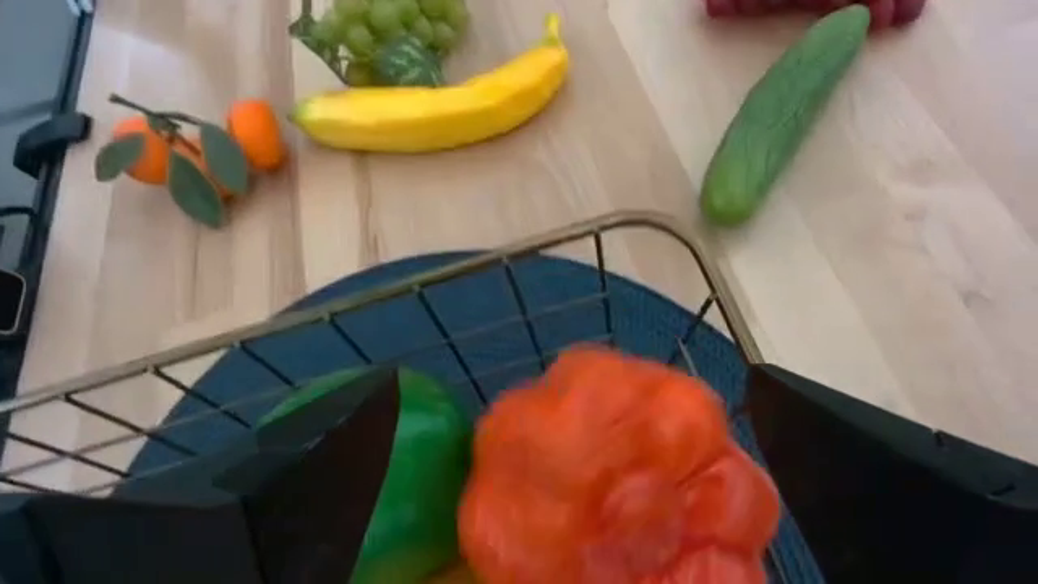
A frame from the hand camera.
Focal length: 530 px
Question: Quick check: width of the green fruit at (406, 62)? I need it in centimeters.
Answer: 4.0 cm

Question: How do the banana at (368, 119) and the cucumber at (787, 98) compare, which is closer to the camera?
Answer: The cucumber

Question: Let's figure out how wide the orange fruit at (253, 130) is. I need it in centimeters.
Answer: 2.5 cm

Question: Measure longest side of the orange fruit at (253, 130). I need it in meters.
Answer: 0.044 m

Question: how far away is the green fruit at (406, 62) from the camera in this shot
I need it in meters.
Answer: 0.330 m

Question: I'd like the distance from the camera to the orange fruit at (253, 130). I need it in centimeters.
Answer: 32.6 cm

